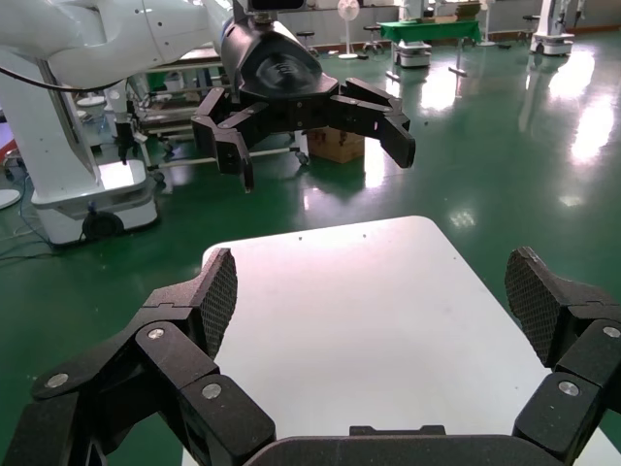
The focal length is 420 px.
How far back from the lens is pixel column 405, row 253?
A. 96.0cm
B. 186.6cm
A.
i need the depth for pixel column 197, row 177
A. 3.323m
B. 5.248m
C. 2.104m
A.
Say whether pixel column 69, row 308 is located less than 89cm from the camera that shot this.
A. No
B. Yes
A.
